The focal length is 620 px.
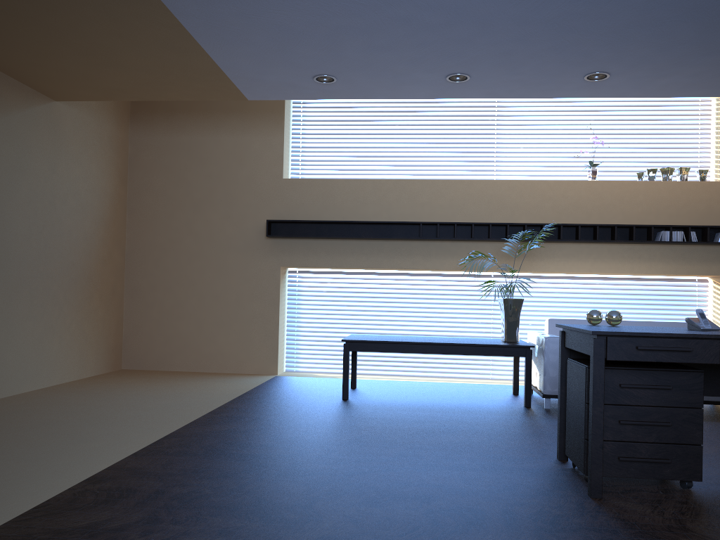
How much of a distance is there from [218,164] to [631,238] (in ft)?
17.2

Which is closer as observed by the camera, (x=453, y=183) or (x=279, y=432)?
(x=279, y=432)

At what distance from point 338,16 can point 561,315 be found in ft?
16.6

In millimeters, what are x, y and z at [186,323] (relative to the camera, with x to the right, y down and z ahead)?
(-2265, 488, 8146)

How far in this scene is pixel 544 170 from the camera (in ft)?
26.5

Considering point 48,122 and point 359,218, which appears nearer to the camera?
point 48,122

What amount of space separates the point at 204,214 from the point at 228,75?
9.10ft

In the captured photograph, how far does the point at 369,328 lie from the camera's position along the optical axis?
8262 mm

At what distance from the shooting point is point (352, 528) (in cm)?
280

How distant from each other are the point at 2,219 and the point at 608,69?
561 cm

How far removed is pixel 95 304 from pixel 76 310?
0.41 metres

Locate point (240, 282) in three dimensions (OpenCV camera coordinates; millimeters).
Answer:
(-1546, -54, 8087)

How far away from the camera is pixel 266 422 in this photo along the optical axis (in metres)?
5.06

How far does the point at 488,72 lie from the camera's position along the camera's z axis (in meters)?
5.44

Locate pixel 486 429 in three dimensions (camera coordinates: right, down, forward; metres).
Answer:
(1.01, 1.15, 4.98)

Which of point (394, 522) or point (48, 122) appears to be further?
point (48, 122)

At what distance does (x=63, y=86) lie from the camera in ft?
20.1

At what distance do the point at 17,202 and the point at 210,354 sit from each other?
3020mm

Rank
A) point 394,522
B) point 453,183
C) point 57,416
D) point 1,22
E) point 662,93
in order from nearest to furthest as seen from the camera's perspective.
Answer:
point 394,522, point 1,22, point 57,416, point 662,93, point 453,183

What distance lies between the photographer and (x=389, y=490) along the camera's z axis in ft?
11.0

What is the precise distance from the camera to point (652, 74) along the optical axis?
17.7 feet

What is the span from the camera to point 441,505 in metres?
3.14

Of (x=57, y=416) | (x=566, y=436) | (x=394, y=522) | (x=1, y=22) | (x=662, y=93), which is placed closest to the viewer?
(x=394, y=522)
